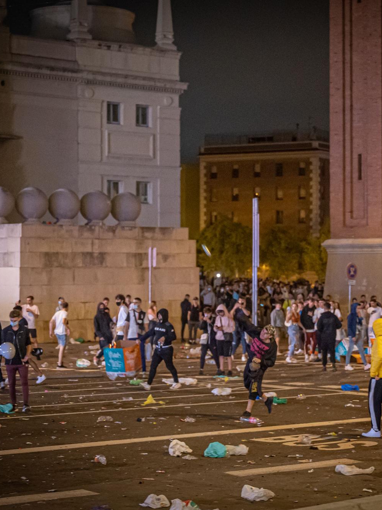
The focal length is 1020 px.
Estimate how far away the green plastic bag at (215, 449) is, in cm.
1293.0
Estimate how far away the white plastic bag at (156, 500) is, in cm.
1002.3
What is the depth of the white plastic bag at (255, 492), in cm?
1035.9
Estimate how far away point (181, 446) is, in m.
12.977
